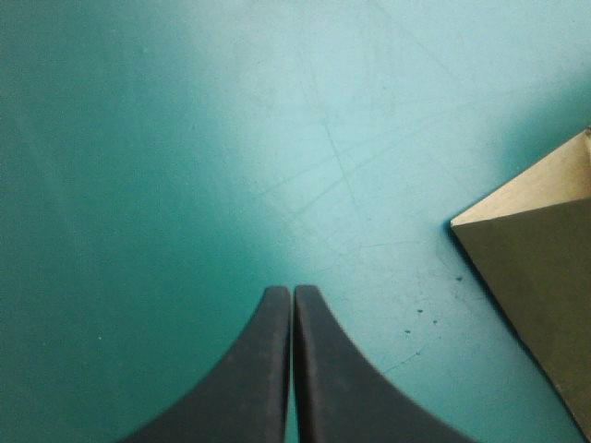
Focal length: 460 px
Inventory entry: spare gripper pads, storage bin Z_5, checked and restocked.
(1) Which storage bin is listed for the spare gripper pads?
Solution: The spare gripper pads are listed in storage bin Z_5.
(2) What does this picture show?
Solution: A scuffed teal surface with part of a brown cardboard-like object at the right edge and two dark gripper fingers at the bottom.
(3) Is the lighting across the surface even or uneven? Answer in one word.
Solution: Uneven
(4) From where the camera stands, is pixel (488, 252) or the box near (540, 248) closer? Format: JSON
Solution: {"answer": "box near (540, 248)"}
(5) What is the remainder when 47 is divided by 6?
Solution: The remainder when 47 is divided by 6 is 5.
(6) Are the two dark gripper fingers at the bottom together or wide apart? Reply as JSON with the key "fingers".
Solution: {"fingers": "together"}
